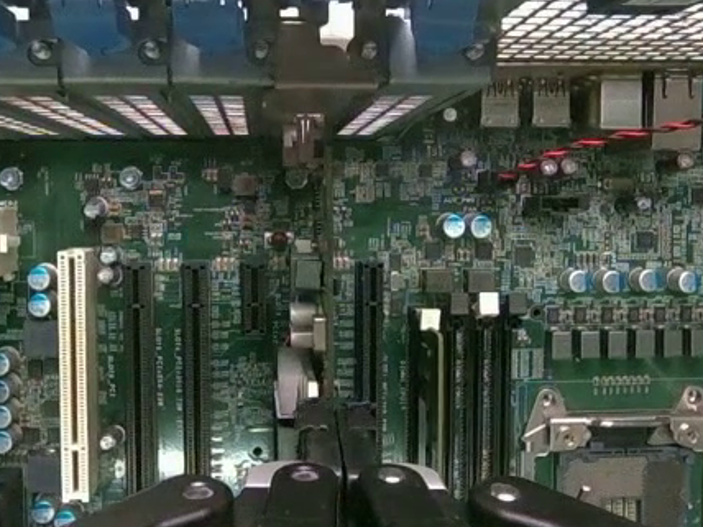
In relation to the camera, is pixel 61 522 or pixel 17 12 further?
pixel 61 522

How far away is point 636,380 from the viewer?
0.25 metres

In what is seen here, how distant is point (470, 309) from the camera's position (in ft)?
0.76

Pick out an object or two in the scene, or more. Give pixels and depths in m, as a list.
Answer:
- blue slot clips (211,25): 0.106 m
- gpu (304,294): 0.211 m
- CPU socket (624,435): 0.252 m

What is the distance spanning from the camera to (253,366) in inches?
9.13

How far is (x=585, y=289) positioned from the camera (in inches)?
9.68

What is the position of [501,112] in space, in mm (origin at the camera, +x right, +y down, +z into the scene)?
(50, -51, 220)

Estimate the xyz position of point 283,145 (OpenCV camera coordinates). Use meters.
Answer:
(-0.022, -0.038, 0.206)

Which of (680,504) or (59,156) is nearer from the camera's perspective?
(59,156)

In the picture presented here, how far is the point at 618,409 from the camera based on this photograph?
25.2cm

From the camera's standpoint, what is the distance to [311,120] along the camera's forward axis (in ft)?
0.56

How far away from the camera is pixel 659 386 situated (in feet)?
0.83

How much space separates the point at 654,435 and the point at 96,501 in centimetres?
20.5

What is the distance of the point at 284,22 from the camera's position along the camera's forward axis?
119 millimetres

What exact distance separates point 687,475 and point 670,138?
0.421 feet

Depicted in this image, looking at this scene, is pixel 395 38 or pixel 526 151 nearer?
pixel 395 38

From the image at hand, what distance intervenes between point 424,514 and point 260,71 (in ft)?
0.27

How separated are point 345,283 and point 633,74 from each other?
0.12 metres
